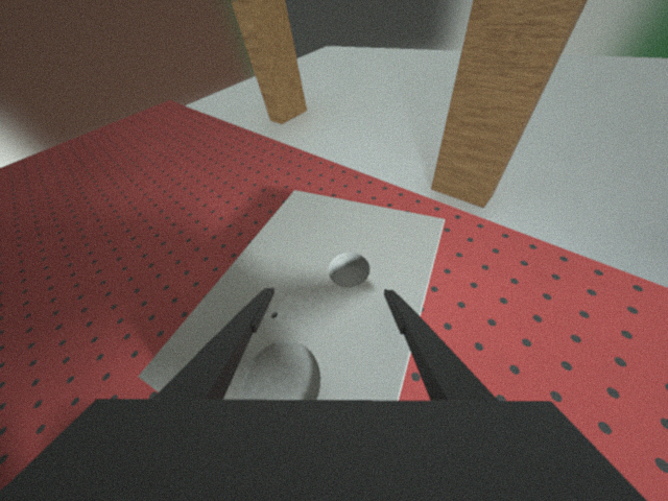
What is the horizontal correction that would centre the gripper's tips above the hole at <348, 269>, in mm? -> 27
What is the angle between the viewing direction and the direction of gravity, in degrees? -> 40
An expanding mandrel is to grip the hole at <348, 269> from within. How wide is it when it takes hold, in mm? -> 30
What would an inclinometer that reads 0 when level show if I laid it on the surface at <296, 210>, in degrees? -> 0
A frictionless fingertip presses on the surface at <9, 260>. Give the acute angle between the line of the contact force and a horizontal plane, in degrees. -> 90
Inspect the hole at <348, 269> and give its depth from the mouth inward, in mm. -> 17
